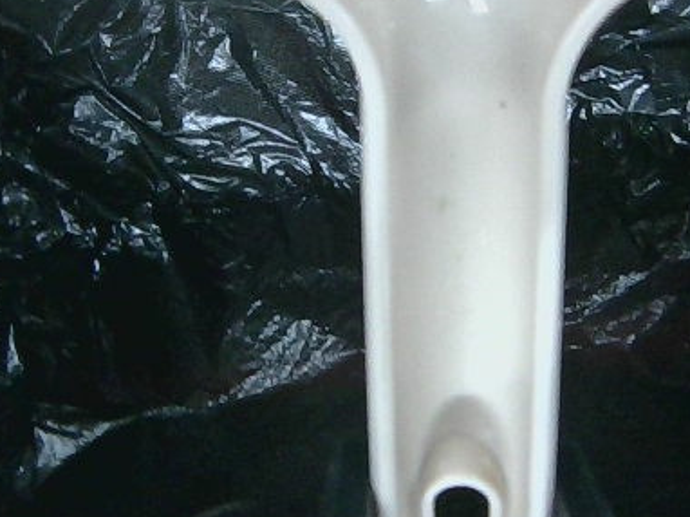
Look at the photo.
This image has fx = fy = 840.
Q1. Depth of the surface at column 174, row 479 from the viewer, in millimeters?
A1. 308

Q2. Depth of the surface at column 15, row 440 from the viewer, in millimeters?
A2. 297

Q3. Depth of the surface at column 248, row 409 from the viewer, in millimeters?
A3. 333

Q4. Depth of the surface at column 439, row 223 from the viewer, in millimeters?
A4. 136

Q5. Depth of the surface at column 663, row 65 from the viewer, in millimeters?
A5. 265

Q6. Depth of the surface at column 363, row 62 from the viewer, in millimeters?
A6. 128

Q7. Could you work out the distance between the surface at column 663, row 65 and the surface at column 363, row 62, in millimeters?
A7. 174

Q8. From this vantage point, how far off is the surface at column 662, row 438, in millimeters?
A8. 253

